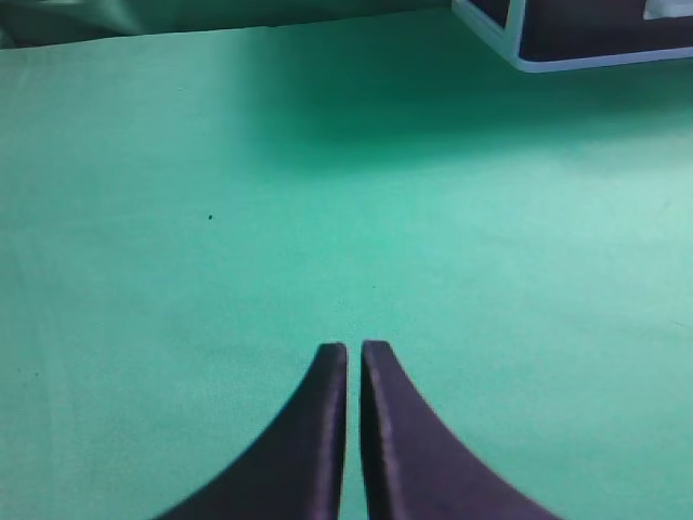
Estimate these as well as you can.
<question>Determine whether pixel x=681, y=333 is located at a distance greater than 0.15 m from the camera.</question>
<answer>Yep</answer>
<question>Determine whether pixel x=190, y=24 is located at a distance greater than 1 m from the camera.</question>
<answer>Nope</answer>
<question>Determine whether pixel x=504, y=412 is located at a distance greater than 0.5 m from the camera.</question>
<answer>Nope</answer>
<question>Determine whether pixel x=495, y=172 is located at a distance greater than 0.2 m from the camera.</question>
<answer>Yep</answer>
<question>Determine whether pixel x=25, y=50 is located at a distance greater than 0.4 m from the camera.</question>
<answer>Yep</answer>
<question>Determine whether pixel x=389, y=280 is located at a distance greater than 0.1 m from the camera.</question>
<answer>Yep</answer>
